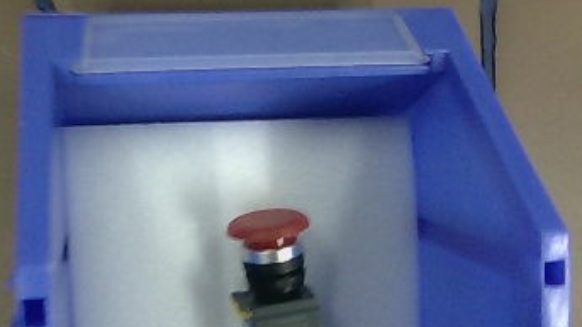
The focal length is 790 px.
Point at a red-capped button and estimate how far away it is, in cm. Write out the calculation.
Position in the image: (270, 229)
Edge pixels: (228, 235), (307, 224)
Apparent size = √((307 - 228)² + (235 - 224)²) = 80 px
Physical size ≈ 3.6 cm
Distance = focal length · physical size / apparent size = 790 · 3.6 / 80 = 35.5 cm
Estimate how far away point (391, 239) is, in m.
0.39
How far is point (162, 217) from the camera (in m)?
0.37
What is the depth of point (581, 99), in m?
0.44
